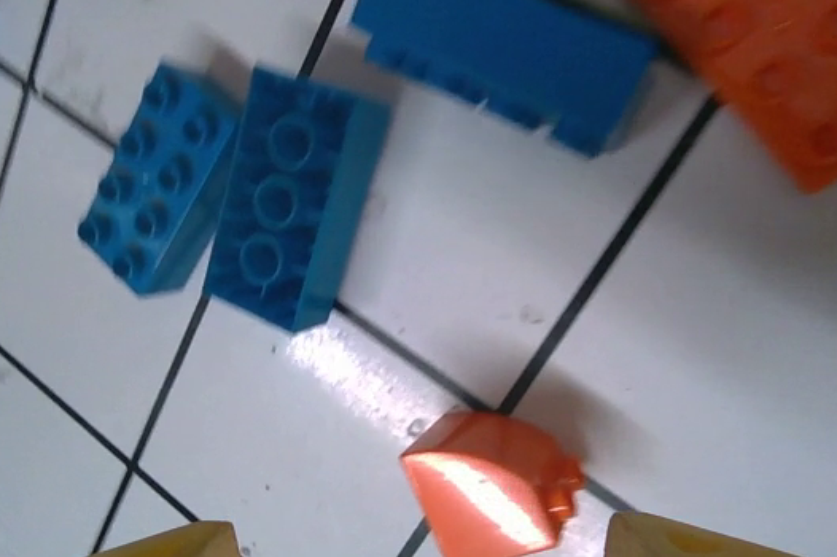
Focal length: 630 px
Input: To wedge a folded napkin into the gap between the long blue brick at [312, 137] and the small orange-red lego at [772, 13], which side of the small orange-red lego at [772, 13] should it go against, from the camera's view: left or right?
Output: left
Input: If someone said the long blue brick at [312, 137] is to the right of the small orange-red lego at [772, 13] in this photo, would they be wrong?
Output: yes
